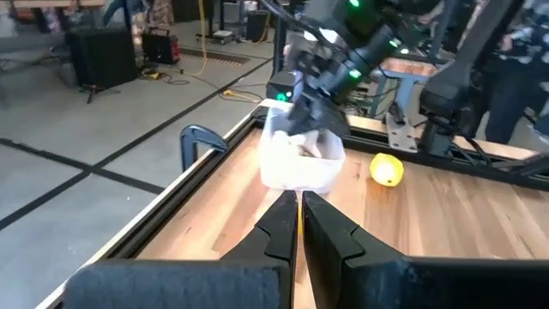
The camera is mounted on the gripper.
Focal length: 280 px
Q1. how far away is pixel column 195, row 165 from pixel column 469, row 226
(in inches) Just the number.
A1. 16.6

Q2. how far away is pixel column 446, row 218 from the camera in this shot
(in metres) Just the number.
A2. 0.406

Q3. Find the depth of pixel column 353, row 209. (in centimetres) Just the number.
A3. 40.9

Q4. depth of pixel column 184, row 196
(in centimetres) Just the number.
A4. 39.0

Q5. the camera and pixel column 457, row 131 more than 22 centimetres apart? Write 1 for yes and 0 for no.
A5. 1

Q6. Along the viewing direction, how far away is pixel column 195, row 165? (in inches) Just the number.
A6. 17.7

